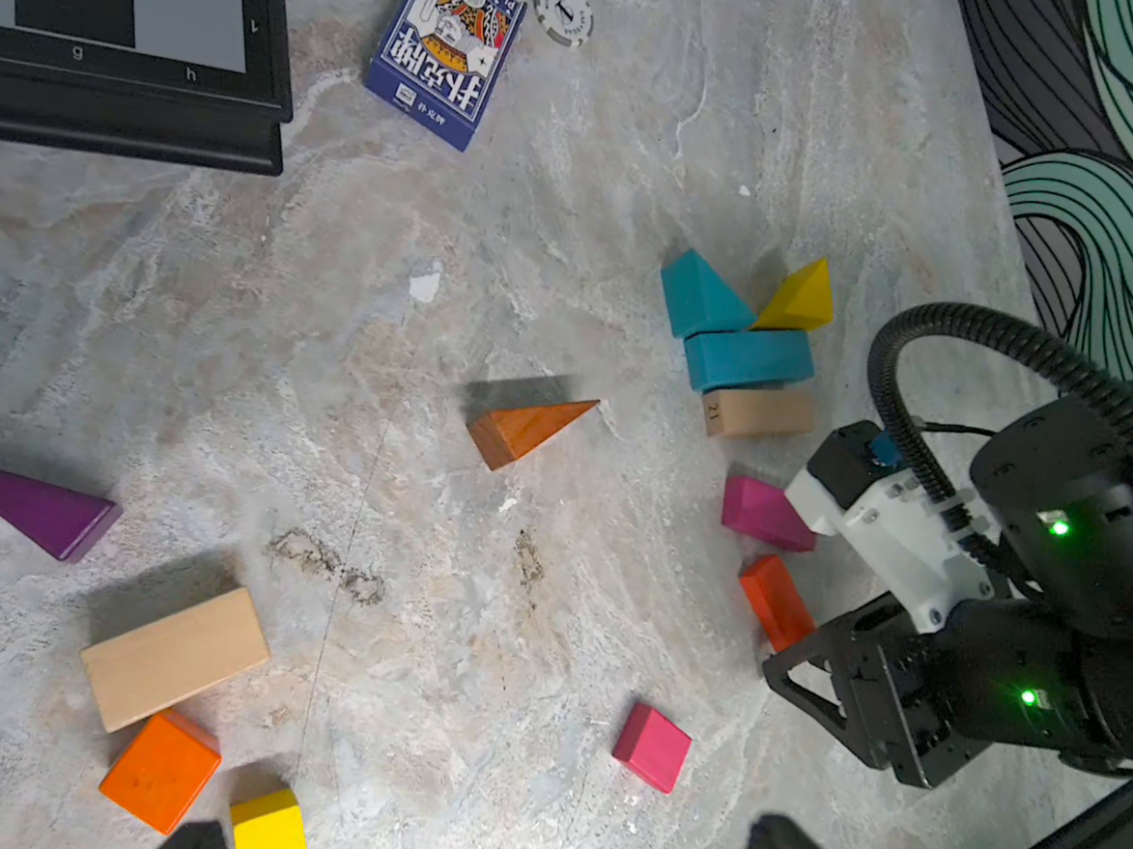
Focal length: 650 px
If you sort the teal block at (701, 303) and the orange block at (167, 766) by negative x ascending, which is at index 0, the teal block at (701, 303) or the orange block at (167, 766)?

the teal block

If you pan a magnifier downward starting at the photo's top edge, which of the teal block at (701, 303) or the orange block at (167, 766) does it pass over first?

the teal block

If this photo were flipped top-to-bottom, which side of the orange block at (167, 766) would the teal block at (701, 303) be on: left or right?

right

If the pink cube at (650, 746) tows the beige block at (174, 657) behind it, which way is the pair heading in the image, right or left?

right

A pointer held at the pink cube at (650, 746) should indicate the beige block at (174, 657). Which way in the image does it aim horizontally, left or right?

left

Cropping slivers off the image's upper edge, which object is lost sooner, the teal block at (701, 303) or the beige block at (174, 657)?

the teal block

